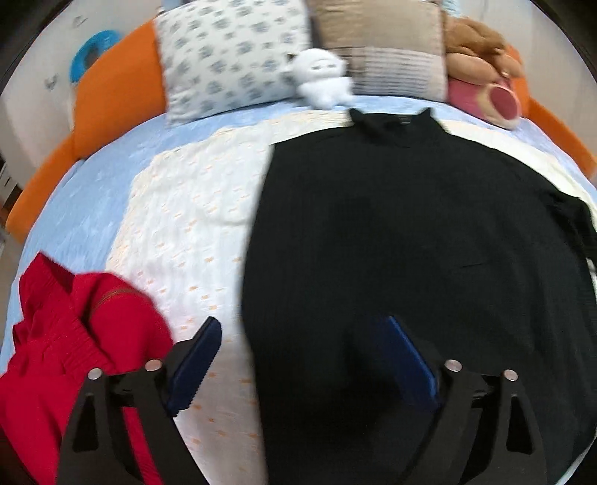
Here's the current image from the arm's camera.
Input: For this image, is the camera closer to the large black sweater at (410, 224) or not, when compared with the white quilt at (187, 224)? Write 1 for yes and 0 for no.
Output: 1
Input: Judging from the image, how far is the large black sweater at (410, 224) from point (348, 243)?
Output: I get 6.7 cm.
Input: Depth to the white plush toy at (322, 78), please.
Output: 38.9 cm or so.
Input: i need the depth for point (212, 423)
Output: It's 14.9 cm away.
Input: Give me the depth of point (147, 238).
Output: Approximately 26.2 cm.
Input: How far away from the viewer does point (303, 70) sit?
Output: I'd estimate 37.7 cm.
